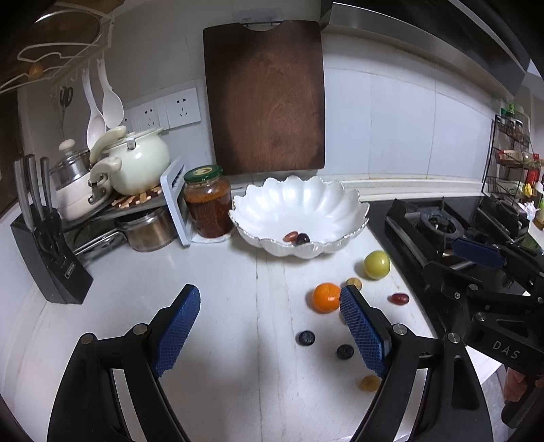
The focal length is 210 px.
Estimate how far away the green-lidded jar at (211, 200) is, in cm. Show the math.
Real size ≈ 9.3 cm
Edge pixels: (188, 209), (230, 193)
Apparent size = √((230 − 188)² + (209 − 193)²) = 45 px
Depth = focal length × real size / apparent size = 210 × 9.3 / 45 = 43.4 cm
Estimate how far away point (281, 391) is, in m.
0.197
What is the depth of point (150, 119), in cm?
41.9
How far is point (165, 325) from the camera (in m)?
0.075
